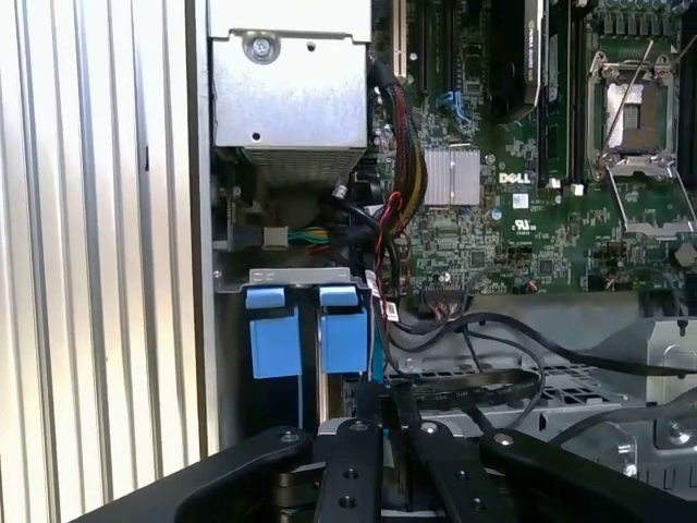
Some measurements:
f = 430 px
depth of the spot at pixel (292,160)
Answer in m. 0.203 m
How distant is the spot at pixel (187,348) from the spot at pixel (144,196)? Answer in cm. 12.1 cm
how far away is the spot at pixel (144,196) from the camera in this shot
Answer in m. 0.326 m
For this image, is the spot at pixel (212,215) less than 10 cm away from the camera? no
